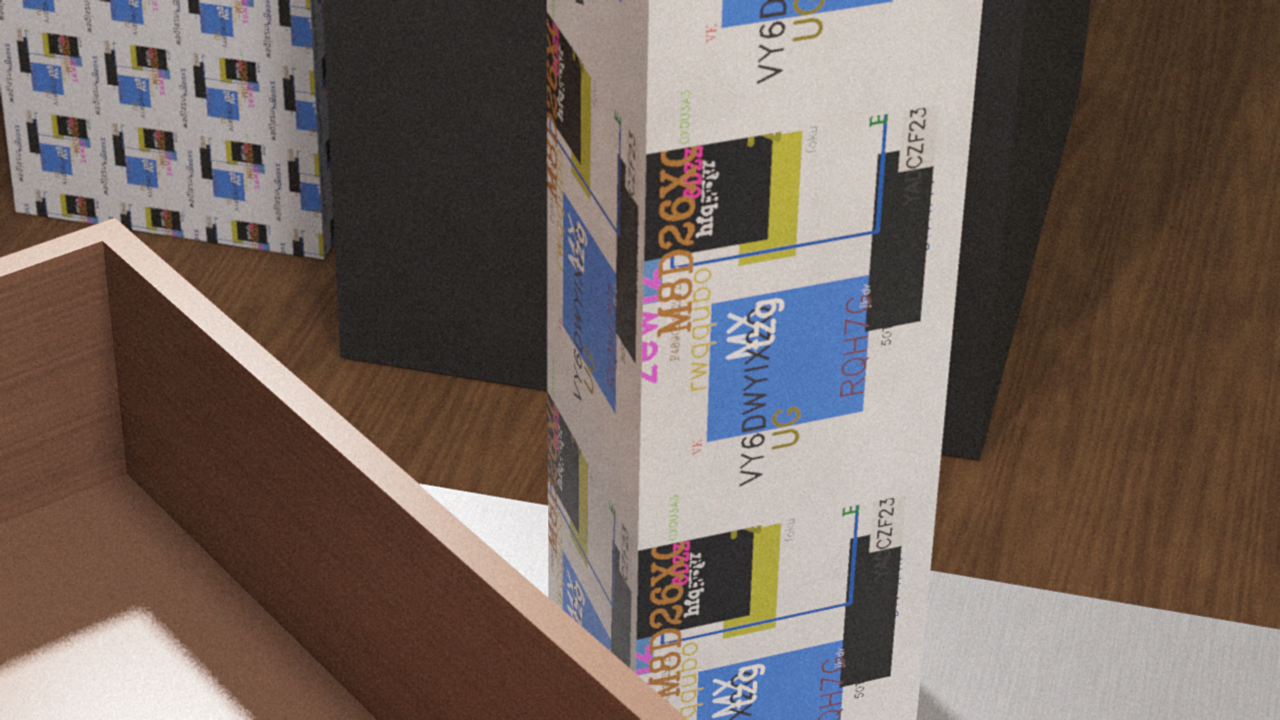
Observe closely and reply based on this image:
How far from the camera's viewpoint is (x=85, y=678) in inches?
27.64

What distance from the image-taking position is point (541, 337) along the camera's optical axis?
94.14 inches

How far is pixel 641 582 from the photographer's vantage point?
2.086 feet

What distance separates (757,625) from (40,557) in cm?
19.7

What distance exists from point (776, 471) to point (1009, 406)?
1.808 m

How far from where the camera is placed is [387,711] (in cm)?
68.5

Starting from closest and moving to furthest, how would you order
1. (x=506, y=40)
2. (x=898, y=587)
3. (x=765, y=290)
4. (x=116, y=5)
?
(x=765, y=290)
(x=898, y=587)
(x=506, y=40)
(x=116, y=5)

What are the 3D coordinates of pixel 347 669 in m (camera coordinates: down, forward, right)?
(0.073, 0.696, -0.069)

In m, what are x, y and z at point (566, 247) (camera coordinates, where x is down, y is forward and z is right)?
(-0.025, 0.641, -0.016)

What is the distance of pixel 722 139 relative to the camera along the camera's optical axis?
57.9cm

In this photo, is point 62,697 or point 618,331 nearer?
point 618,331

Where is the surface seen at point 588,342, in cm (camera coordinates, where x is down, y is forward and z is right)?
(-0.4, 63.8, -1.1)

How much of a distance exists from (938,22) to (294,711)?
9.21 inches

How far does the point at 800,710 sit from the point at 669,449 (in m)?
0.089

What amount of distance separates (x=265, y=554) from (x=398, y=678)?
0.192 feet

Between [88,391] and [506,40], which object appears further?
[506,40]

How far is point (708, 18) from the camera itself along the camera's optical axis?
1.845ft

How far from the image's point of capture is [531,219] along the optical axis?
2.330 meters

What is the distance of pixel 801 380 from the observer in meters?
0.620

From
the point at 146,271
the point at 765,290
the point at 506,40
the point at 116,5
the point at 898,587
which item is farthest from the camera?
the point at 116,5

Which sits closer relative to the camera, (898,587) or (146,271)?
(898,587)

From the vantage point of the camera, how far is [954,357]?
7.551 feet

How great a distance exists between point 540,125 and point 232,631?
158.1 centimetres
